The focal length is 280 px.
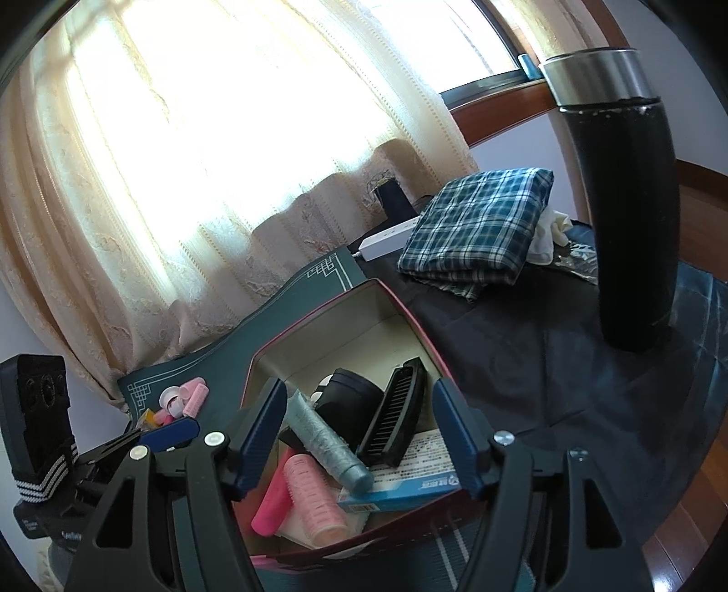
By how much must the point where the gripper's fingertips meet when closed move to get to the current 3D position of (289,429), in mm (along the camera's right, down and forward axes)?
(-55, 56, 70)

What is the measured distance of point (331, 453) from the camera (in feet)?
0.512

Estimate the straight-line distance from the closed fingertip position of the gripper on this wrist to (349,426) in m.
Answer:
0.073

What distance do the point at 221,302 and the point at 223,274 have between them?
0.234 feet

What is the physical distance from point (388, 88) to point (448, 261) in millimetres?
405

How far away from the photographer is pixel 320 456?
0.160 meters

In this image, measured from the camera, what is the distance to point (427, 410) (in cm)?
19.1

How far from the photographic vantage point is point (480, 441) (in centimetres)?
7.2

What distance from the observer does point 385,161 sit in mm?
574

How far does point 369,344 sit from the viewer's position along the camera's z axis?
0.311m

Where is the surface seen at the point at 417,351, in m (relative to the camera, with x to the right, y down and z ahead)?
(0.055, 0.039, 0.260)

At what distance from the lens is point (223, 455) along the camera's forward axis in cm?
6.9

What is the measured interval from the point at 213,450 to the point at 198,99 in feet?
2.208

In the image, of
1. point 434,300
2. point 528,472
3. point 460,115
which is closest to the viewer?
point 528,472

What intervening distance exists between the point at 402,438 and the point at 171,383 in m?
0.727

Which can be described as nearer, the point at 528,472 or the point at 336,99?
the point at 528,472

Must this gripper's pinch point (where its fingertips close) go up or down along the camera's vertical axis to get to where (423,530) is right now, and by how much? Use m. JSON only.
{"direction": "down", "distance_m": 0.074}

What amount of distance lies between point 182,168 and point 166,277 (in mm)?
258

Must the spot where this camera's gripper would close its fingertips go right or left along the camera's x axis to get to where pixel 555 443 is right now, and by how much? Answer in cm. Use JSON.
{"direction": "right", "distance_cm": 12.1}

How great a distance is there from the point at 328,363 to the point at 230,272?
15.31 inches

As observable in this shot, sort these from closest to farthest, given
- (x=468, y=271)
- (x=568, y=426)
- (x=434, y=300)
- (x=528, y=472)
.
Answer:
(x=528, y=472)
(x=568, y=426)
(x=468, y=271)
(x=434, y=300)

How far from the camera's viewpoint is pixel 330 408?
198 mm

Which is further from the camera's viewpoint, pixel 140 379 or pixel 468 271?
pixel 140 379

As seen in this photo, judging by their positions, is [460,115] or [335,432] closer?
[335,432]

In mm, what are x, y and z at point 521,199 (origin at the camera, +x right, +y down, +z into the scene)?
(160, -110, 225)

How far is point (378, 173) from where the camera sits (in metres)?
0.578

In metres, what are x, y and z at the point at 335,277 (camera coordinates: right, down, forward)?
(-0.044, -0.062, 0.519)
